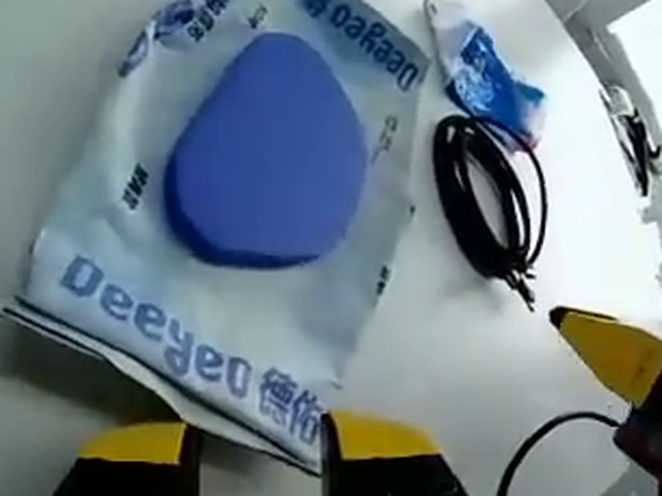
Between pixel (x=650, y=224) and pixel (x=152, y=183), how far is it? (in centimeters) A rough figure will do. Just about 146 cm.
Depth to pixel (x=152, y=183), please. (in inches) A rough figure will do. 5 in from the camera.
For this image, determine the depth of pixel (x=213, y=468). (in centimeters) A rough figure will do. The depth is 12 cm.
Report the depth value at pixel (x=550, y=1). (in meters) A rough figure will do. Close to 1.45 m.
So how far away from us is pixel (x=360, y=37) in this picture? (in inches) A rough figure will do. Close to 8 in.
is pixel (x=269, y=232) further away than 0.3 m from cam nope
